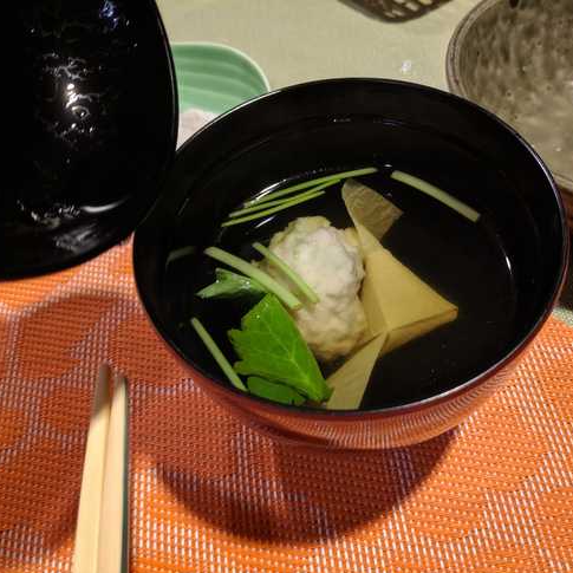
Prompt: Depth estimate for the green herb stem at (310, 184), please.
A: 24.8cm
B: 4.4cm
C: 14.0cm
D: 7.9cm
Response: A

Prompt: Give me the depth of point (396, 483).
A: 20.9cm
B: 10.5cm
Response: A

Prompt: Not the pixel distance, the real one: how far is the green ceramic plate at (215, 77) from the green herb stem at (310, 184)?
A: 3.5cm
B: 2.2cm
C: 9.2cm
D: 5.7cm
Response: C

